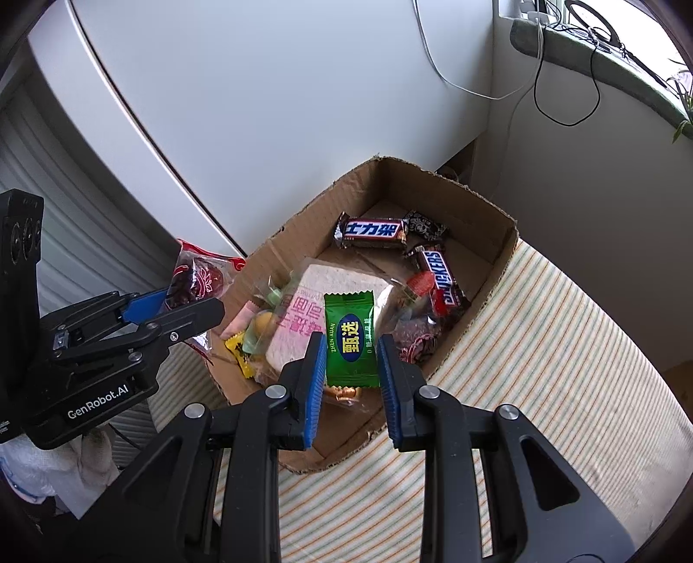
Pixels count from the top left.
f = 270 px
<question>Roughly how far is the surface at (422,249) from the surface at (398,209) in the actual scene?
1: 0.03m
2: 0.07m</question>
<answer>2</answer>
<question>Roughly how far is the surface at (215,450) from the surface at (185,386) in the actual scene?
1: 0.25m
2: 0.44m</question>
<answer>1</answer>
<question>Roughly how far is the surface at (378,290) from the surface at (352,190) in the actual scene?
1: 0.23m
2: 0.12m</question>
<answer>2</answer>
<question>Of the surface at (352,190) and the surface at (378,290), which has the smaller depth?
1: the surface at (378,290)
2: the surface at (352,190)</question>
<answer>1</answer>
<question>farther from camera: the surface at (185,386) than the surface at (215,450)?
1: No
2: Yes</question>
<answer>2</answer>
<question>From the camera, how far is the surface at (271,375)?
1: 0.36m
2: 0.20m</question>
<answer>2</answer>
